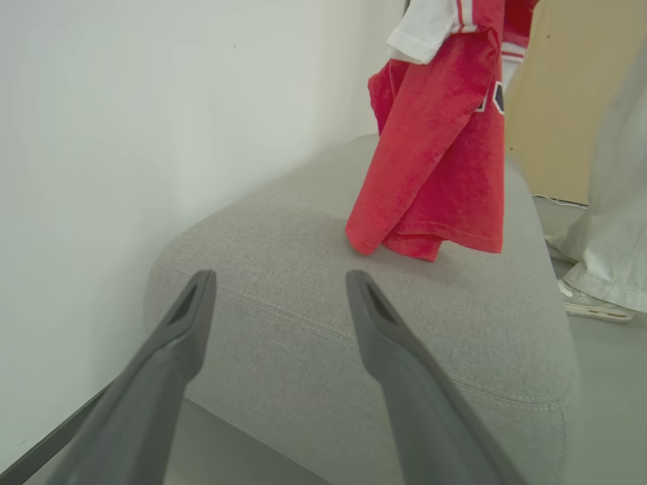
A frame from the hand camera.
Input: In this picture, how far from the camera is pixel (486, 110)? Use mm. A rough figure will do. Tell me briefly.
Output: Close to 308 mm.
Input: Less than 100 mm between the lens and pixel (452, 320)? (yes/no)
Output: No.
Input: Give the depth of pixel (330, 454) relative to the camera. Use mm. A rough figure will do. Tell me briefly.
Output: I'd estimate 348 mm.
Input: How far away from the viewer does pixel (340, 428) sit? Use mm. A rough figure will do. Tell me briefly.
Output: The camera is 330 mm from pixel (340, 428).
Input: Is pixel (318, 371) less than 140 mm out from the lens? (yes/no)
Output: No.
